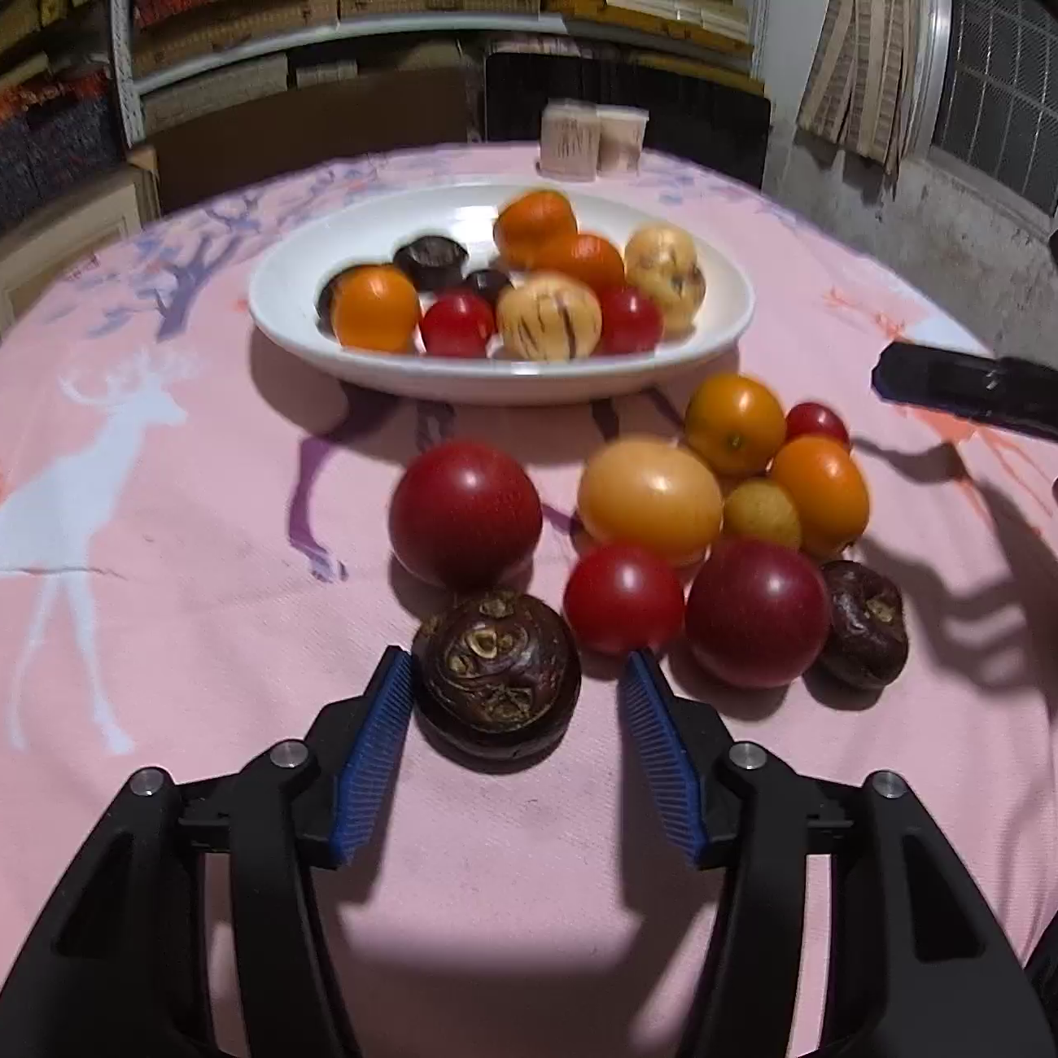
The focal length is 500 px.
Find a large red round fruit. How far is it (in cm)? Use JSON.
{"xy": [463, 509], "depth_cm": 12.0}
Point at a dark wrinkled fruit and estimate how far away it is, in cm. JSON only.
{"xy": [499, 674], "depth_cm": 10.6}
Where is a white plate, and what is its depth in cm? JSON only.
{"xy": [286, 284], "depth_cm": 21.5}
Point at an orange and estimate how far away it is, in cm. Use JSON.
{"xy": [824, 483], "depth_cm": 13.6}
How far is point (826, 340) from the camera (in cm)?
24.5
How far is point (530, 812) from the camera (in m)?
0.105
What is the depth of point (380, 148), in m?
0.968
